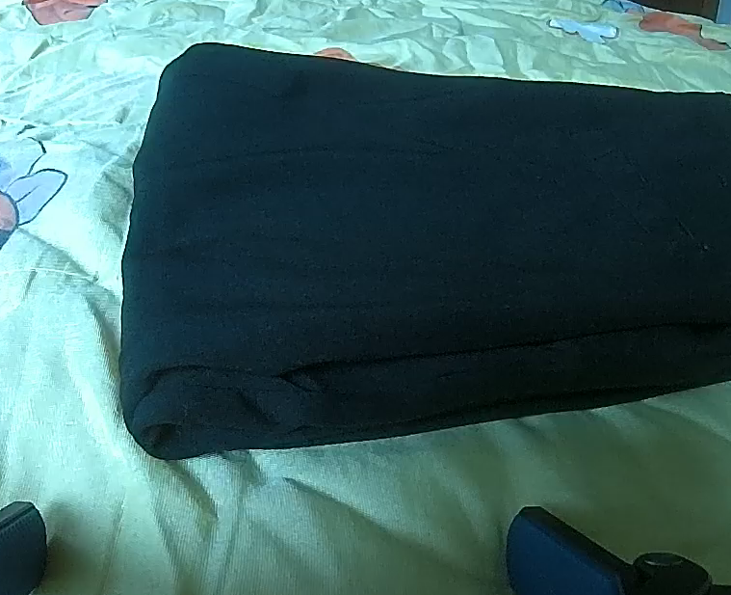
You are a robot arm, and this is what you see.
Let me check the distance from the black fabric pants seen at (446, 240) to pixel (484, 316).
4.3 centimetres.

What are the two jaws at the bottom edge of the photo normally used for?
Gripping and picking things up

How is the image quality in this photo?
The picture is a little soft and grainy, but the main things are easy to make out.

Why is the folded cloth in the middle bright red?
It isn't red; it's black or very dark.

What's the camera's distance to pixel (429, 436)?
17.0 centimetres.

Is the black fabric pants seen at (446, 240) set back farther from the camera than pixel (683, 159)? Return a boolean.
False

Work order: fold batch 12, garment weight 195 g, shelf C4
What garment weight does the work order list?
The work order lists a garment weight of 195 g.

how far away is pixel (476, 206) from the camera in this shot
22.8 centimetres.

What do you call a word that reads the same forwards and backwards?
A palindrome

